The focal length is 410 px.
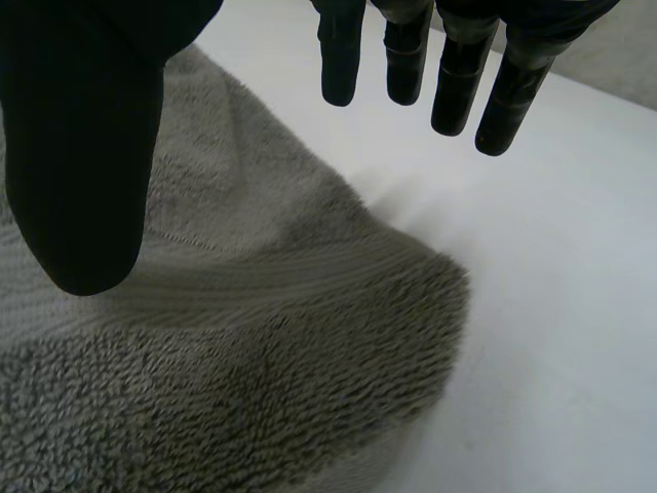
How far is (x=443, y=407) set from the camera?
15.0 cm

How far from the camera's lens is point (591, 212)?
11.10 inches

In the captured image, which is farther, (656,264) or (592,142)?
(592,142)

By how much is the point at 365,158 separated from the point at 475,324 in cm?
13.6

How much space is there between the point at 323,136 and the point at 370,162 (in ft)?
0.132

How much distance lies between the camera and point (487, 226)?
0.245 meters

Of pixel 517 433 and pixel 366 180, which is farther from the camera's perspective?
pixel 366 180

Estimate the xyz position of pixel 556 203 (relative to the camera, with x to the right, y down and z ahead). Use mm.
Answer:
(162, -27, 281)

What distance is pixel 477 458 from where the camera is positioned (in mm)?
139

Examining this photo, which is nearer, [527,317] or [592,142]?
[527,317]

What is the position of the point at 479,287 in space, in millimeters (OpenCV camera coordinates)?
(79, 22, 205)

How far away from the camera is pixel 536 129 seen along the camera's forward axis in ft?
1.237

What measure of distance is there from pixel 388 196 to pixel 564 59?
48.8 cm

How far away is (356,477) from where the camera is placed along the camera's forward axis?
4.91 inches

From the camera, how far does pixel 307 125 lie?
292 mm

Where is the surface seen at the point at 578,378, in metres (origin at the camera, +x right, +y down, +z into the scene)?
(0.110, 0.059, 0.174)

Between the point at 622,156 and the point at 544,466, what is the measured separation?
345 millimetres

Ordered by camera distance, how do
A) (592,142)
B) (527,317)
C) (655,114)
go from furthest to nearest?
(655,114) → (592,142) → (527,317)

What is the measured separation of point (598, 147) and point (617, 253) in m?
0.177

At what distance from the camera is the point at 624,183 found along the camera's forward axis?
1.077 ft

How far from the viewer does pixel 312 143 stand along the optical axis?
27.5cm

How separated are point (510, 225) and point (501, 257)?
0.034 metres

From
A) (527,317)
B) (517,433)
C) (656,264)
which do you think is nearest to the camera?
(517,433)
